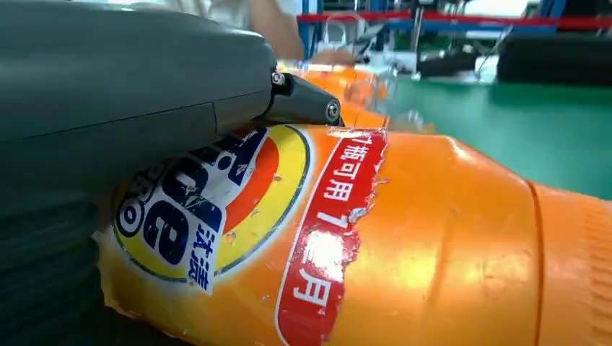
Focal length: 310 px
> How far away does pixel (537, 47) sit from the point where this was shot? In mm, please.
621 mm.
> depth of pixel (442, 66)
In mm, please.
715 mm.
> Find the distance between pixel (465, 68) and the camera. In mm, please.
710 mm.
